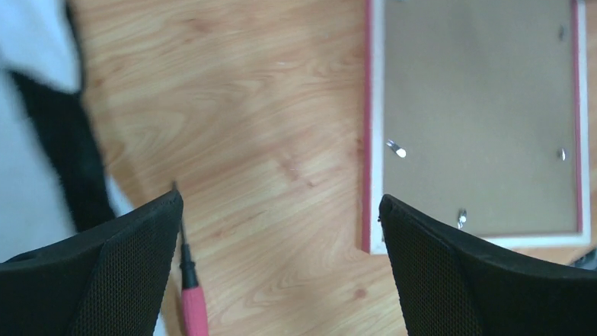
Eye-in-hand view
Prompt: Determine the axial distance between the fingertips and the screwdriver at pixel (x=193, y=299). Give it in cm. Leave out the unit.
Response: 1.5

Prompt: Give the horizontal offset in the image from the fingertips to the screwdriver at pixel (x=193, y=299). Give it in cm. Leave out the unit. Positive means left.
Response: +8.5

